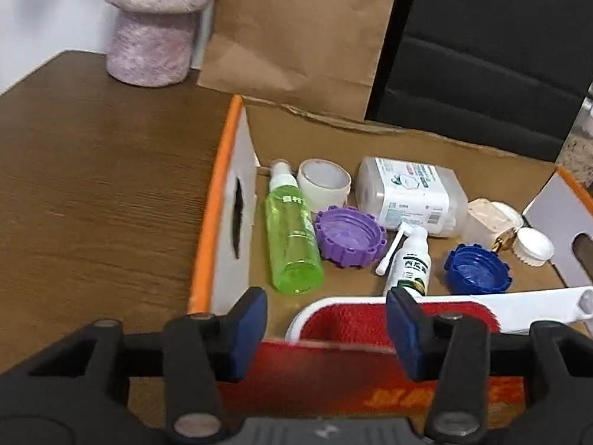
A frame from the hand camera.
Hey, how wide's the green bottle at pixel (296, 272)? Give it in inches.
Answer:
Somewhere near 1.2 in.
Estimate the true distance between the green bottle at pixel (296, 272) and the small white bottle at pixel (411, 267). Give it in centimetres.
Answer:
Roughly 8.0 cm.
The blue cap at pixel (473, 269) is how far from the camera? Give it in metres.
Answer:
Roughly 0.321 m.
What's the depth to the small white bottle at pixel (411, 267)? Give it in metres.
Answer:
Maybe 0.295 m.
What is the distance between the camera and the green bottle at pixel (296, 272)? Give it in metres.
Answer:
Around 0.270 m.
